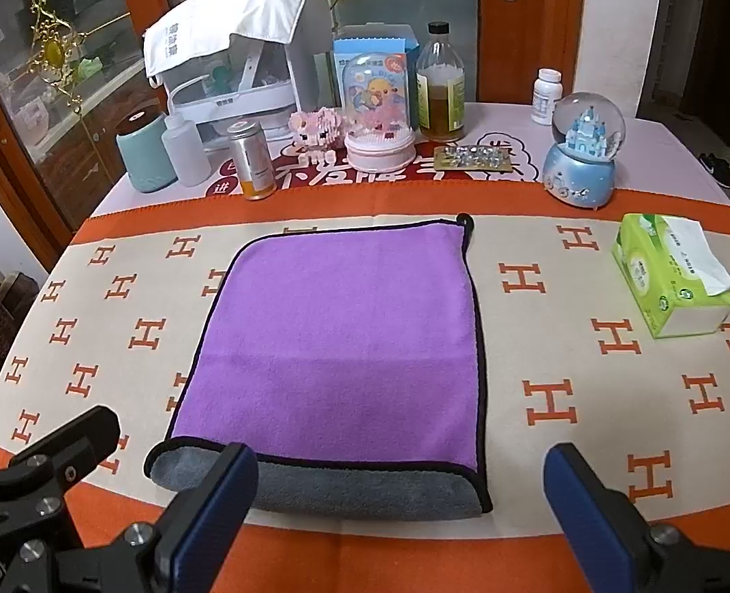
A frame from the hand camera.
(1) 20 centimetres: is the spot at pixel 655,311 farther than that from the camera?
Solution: Yes
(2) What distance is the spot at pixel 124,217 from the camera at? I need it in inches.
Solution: 25.3 inches
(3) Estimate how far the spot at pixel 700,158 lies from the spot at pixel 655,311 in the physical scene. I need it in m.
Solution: 2.475 metres
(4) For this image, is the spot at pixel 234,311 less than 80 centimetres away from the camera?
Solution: Yes
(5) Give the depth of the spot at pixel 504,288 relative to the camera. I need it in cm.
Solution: 42.8 centimetres
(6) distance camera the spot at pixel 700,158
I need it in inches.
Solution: 72.9 inches
